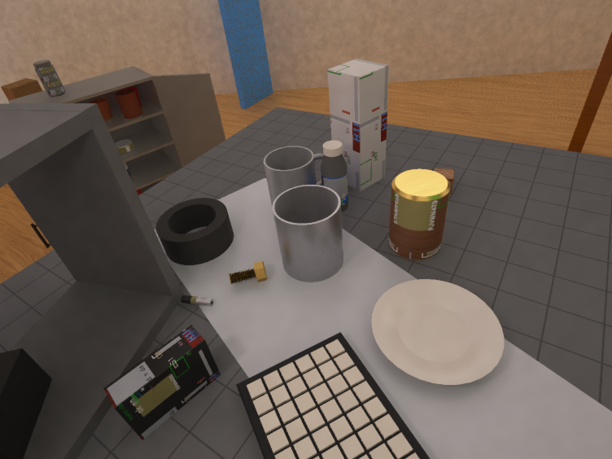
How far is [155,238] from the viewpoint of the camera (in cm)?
45.5

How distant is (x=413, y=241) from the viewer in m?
0.509

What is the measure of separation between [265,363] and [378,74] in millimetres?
448

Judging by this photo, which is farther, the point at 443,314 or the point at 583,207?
the point at 583,207

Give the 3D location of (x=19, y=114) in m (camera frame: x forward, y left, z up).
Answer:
(0.351, 0.273, 0.110)

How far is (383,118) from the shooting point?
63.0 centimetres

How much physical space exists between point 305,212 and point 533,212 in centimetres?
35.8

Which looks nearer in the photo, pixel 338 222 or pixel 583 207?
pixel 338 222

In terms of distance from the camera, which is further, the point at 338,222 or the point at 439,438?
the point at 338,222

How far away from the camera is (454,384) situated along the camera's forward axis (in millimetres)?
377

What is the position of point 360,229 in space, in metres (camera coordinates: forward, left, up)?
(0.598, -0.086, -0.001)

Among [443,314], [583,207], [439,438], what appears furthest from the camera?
[583,207]

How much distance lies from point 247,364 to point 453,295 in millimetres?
262

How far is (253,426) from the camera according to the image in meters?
0.365

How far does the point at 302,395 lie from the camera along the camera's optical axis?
38.1 centimetres

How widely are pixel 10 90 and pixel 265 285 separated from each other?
1833 millimetres

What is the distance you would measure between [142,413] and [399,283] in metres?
0.324

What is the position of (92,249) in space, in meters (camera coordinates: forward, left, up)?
(0.481, 0.277, -0.026)

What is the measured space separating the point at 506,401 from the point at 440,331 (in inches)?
3.60

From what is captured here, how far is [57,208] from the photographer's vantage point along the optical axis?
0.445m

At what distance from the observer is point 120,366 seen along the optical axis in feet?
1.400

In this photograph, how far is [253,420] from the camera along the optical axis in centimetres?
36.9

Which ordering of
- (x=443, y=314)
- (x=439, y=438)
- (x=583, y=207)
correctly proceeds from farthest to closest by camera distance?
1. (x=583, y=207)
2. (x=443, y=314)
3. (x=439, y=438)
